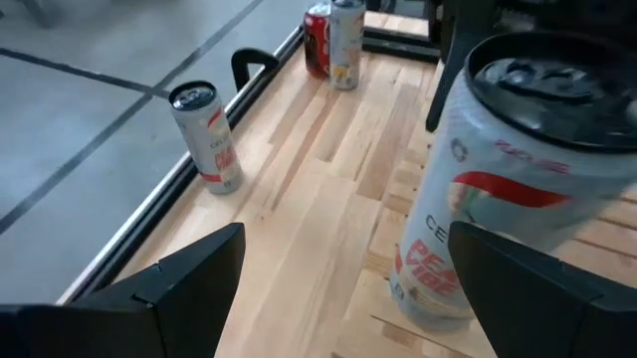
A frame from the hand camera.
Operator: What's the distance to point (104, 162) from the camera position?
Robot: 167.0 centimeters.
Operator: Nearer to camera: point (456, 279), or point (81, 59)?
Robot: Point (456, 279).
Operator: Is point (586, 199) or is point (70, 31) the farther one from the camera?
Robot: Point (70, 31).
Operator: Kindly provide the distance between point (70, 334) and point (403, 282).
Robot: 16.2 centimeters.
